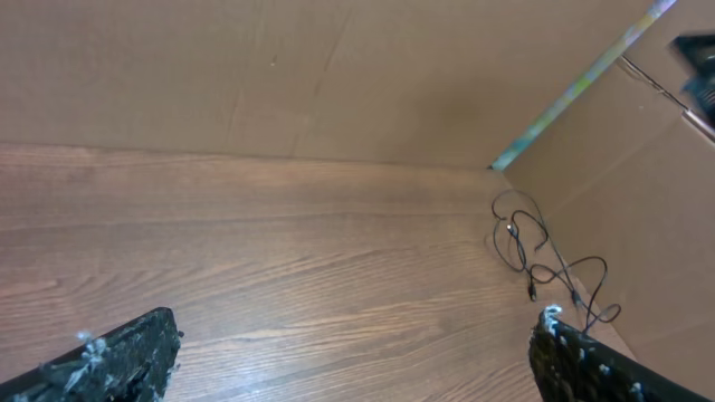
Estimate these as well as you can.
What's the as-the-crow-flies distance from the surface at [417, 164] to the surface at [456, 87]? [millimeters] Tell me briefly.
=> approx 258 millimeters
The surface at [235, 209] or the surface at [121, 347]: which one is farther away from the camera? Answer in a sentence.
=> My answer is the surface at [235, 209].
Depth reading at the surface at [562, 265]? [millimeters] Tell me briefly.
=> Close to 1011 millimeters.
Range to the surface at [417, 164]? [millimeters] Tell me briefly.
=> 1026 millimeters or so.
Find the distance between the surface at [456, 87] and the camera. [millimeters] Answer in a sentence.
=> The camera is 831 millimeters from the surface at [456, 87].
